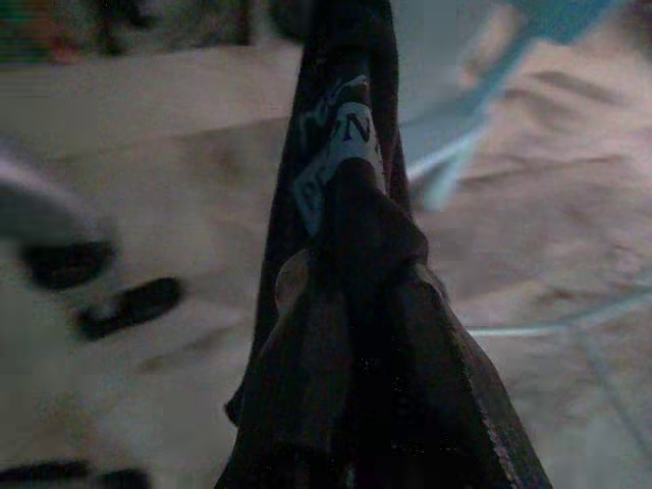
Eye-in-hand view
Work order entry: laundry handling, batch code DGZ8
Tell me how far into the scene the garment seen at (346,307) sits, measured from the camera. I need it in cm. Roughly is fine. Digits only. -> 7
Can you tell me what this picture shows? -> A dark gripper holds a piece of printed fabric above a pale floor, with dark footwear to the left and light blue objects to the right.
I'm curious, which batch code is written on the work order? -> The batch code is DGZ8.
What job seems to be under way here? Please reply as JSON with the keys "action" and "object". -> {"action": "holding up or moving", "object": "dark cloth with pale lettering"}
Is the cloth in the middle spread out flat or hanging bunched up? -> It is hanging bunched up in folds.
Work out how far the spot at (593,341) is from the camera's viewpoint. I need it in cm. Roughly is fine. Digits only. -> 93
